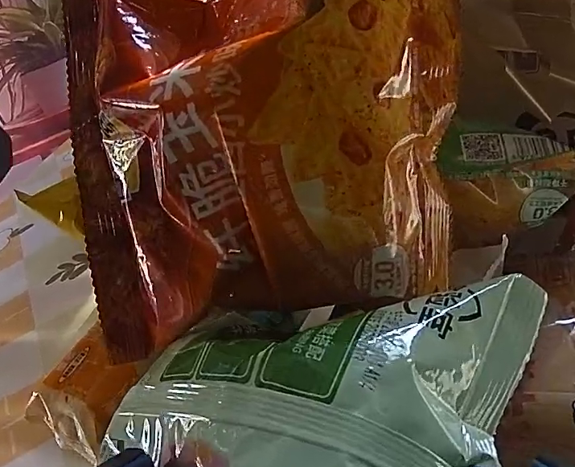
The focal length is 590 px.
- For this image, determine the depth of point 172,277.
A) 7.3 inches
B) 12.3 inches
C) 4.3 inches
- A) 7.3 inches
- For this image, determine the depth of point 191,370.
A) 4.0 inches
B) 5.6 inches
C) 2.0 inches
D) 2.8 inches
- B) 5.6 inches
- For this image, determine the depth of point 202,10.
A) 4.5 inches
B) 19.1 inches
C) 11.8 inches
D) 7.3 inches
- D) 7.3 inches
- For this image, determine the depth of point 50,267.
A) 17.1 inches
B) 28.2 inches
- A) 17.1 inches
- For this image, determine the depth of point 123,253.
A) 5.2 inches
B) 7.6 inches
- B) 7.6 inches
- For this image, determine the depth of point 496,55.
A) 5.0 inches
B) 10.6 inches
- B) 10.6 inches
